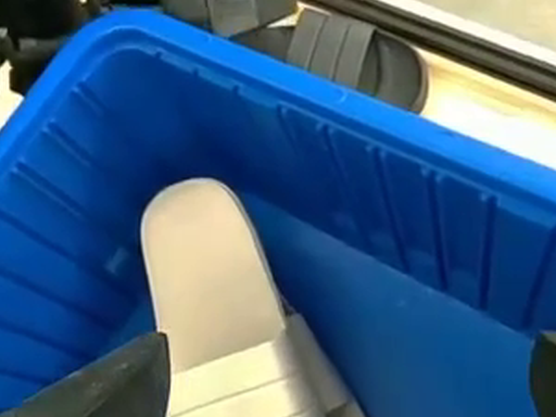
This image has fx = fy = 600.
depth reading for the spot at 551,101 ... 0.50 meters
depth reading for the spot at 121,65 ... 0.42 meters
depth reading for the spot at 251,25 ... 0.44 meters
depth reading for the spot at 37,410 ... 0.07 meters
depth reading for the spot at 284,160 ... 0.42 meters
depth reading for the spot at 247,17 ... 0.44 meters
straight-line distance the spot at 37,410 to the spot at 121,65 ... 0.38 meters
